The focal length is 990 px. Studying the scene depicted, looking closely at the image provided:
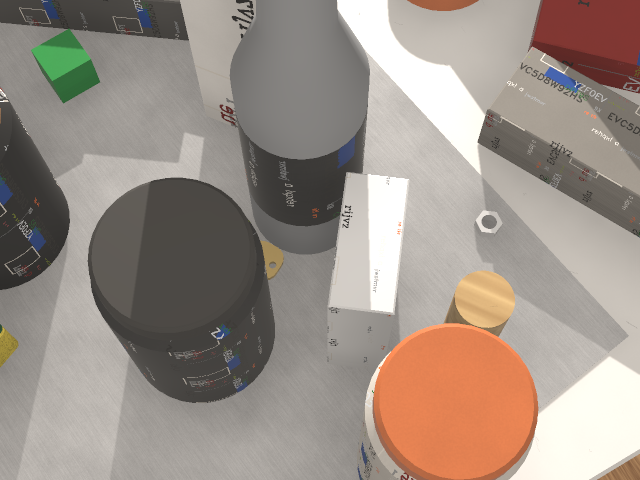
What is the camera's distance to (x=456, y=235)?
21.34 inches

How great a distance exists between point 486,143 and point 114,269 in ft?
0.80

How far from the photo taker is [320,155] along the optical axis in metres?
0.43

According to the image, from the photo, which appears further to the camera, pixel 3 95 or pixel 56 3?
pixel 56 3

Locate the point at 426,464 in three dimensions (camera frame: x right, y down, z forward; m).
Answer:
(0.039, 0.082, 0.360)

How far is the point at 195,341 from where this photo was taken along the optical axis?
1.353 ft

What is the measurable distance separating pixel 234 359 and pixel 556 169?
0.21 m

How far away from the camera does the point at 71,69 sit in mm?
554

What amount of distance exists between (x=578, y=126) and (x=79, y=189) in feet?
0.91

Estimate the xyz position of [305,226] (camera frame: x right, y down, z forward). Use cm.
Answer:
(-0.7, -0.7, 50.2)

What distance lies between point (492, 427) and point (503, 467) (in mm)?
15

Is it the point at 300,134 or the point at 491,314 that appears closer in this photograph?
the point at 300,134

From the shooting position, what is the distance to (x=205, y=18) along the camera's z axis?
472 mm

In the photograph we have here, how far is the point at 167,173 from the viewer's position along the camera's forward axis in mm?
557

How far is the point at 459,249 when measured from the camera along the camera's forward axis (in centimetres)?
53.9

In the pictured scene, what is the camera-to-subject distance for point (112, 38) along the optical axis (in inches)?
23.28

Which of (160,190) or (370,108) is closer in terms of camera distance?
(160,190)
